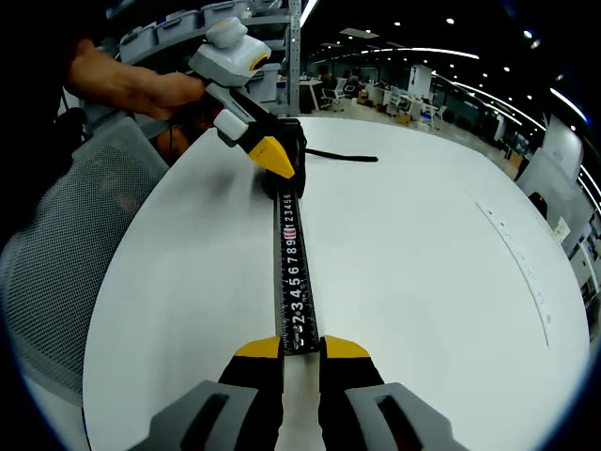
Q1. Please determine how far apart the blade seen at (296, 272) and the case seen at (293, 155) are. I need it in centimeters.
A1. 12.8

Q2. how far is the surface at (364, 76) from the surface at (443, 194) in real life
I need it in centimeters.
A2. 585.3

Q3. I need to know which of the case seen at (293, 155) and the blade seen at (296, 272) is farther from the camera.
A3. case

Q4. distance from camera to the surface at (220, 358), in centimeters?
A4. 11.5

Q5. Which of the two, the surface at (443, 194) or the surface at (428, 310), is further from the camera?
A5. surface at (443, 194)

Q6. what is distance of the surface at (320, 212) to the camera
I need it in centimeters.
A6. 22.0

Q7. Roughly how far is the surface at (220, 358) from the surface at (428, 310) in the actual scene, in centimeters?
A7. 17.4

